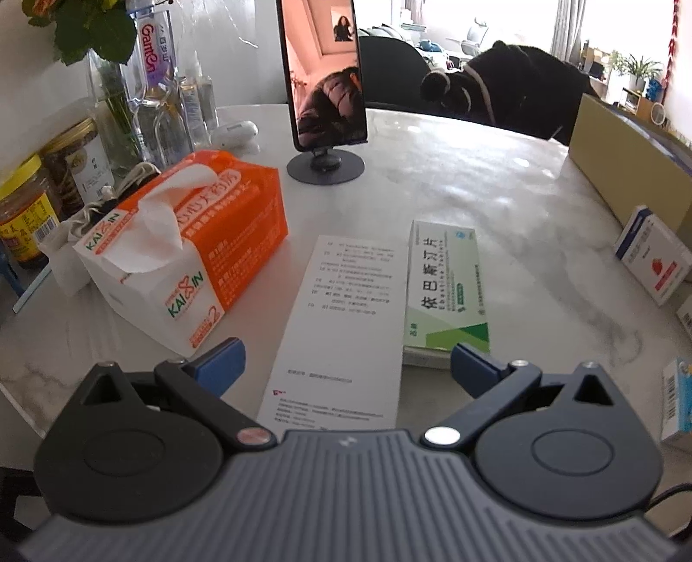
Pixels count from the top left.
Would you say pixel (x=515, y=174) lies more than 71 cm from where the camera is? No
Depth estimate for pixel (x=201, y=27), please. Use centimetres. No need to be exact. Roughly 44 cm.
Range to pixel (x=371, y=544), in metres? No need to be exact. It's 0.04 m away.
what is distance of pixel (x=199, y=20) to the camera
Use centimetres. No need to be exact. 43 cm from the camera.
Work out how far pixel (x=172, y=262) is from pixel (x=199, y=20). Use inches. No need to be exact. That's roughly 23 in.
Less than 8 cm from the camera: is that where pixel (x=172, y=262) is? No
